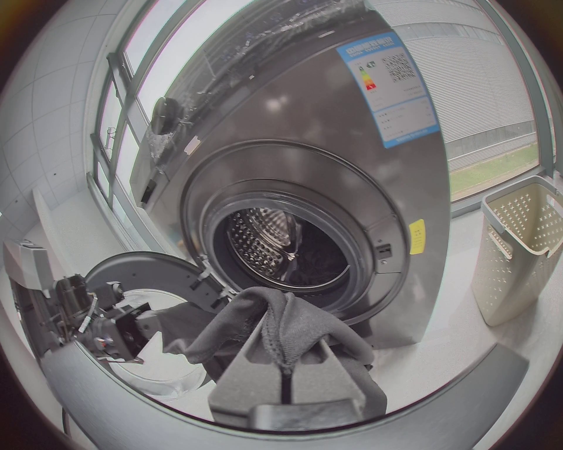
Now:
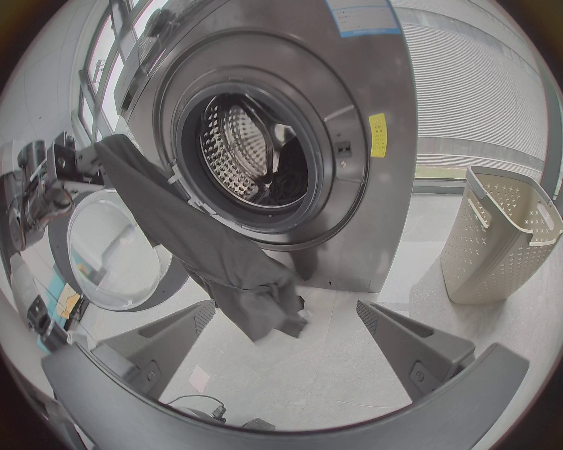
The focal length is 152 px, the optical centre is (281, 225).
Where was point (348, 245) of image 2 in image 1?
[389, 317]
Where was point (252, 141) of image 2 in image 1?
[273, 217]
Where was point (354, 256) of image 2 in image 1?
[395, 323]
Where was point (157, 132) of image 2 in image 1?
[183, 230]
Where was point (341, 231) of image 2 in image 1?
[382, 308]
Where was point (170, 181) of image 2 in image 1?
[203, 275]
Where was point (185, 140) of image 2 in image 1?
[215, 240]
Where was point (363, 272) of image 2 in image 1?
[404, 331]
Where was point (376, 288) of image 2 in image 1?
[417, 339]
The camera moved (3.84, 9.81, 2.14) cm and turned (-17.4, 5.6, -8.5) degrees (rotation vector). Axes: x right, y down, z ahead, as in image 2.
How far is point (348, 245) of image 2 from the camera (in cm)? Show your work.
Same point in image 1: (389, 317)
Lens distortion: too large to triangulate
Depth by eye ≈ 30.6 cm
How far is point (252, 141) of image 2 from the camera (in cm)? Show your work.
Same point in image 1: (273, 217)
Lens distortion: too large to triangulate
Depth by eye ≈ 49.7 cm
